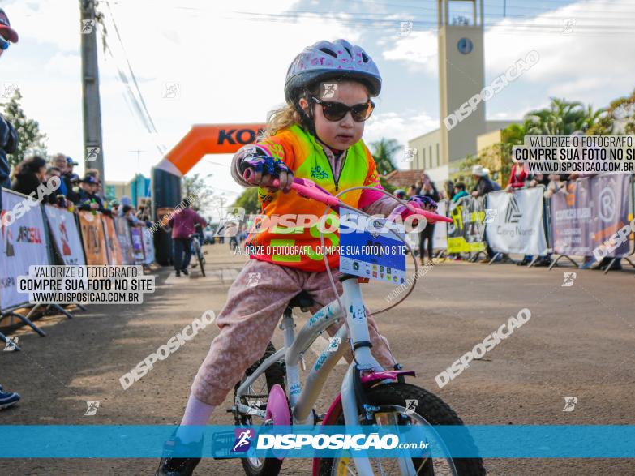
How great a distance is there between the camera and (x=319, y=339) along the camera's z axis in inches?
165

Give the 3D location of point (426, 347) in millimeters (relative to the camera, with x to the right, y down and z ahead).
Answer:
(942, 948, 5527)

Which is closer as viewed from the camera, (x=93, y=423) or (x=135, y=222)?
(x=93, y=423)

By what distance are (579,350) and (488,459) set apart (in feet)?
8.60

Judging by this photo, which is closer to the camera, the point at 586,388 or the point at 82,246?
the point at 586,388

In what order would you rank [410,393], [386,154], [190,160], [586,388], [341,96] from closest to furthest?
1. [410,393]
2. [341,96]
3. [586,388]
4. [190,160]
5. [386,154]

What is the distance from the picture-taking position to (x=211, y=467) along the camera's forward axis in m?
3.07

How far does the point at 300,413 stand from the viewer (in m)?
2.36

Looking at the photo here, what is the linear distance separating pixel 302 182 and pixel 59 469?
2.02m

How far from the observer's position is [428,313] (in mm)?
7691

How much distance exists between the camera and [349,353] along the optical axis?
2256mm

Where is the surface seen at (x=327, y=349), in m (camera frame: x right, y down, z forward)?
(0.03, 0.37, 2.14)

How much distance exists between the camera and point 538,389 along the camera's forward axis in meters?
4.08

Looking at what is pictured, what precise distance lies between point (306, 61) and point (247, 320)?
3.21 ft

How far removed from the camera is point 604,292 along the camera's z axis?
8656 millimetres

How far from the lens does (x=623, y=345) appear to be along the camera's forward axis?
17.6 feet

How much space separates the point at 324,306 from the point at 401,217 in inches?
15.9

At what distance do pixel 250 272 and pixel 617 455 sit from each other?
1919 mm

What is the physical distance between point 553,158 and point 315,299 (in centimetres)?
1121

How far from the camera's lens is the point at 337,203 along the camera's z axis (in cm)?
190

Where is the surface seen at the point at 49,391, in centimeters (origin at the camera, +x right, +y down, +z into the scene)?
(-188, 107, 452)

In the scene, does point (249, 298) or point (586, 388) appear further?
point (586, 388)

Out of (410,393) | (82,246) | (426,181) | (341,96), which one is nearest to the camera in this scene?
(410,393)
